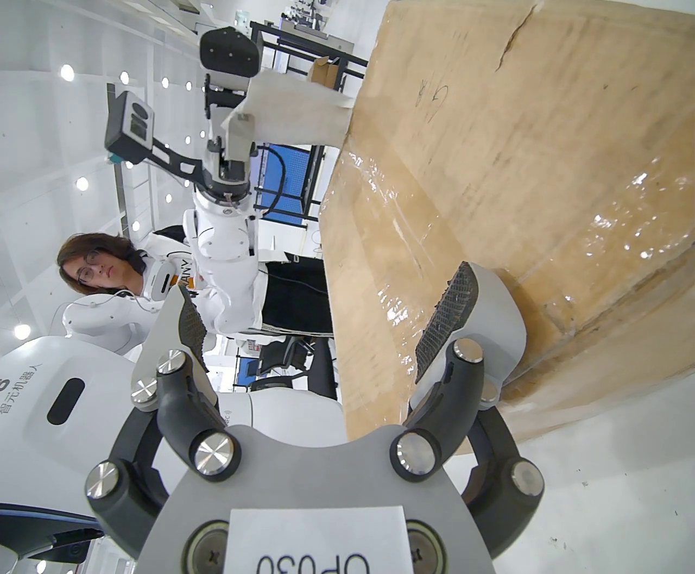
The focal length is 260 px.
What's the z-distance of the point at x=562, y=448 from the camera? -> Approximately 18.3 cm
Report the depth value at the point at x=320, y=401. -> Approximately 51.3 cm
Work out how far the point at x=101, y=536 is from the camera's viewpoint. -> Approximately 32.7 cm
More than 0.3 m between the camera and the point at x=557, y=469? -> No
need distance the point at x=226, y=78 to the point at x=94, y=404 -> Approximately 45.0 cm
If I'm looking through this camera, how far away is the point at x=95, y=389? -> Approximately 36.5 cm
